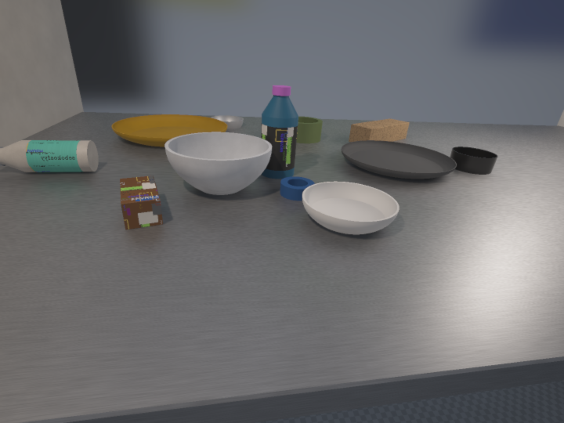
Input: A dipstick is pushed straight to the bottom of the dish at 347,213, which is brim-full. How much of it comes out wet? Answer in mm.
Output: 22
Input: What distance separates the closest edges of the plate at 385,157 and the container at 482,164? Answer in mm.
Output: 11
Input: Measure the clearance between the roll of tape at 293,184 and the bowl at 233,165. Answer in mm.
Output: 31
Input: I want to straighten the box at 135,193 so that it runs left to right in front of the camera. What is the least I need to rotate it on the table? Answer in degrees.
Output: 65
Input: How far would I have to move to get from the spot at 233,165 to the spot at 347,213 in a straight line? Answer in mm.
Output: 166
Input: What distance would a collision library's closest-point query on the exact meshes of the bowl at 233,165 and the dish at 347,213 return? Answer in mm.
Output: 71
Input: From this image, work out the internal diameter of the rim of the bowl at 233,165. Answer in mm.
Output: 148
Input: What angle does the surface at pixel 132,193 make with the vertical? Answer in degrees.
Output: 90
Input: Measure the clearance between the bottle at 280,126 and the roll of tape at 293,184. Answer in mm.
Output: 40
